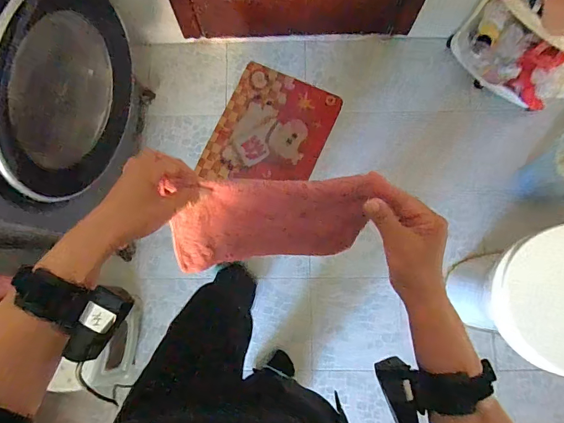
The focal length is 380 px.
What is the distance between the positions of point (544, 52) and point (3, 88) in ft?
4.566

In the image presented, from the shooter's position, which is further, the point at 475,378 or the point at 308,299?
the point at 308,299

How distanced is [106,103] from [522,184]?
1.292 m

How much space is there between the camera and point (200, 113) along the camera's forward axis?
142.2 centimetres

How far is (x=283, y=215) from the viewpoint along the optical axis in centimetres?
46.4

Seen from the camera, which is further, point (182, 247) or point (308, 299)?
point (308, 299)

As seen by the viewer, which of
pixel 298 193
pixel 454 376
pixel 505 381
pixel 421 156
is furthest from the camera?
pixel 421 156

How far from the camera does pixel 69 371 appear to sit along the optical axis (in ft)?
3.240

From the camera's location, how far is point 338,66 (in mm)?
1391

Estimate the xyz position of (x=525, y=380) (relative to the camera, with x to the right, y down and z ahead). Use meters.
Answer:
(0.780, 0.543, 1.242)

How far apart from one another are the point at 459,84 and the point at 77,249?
147.0 cm

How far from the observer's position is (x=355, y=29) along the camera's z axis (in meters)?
1.346

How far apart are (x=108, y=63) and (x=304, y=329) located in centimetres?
96.0

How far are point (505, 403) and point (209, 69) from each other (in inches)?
61.25

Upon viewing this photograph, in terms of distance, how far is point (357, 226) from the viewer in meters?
0.458

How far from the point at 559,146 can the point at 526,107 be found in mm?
229

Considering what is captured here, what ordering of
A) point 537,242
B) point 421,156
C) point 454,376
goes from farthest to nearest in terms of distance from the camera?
1. point 421,156
2. point 537,242
3. point 454,376

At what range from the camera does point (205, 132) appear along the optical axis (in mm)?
1392

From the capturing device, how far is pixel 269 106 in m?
1.405

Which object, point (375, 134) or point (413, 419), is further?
point (375, 134)

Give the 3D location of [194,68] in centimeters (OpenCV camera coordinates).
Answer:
(-33.1, -54.1, 142.5)

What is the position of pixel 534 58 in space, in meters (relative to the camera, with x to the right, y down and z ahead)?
(0.773, -0.470, 1.194)

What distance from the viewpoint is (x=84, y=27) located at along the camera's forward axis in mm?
787
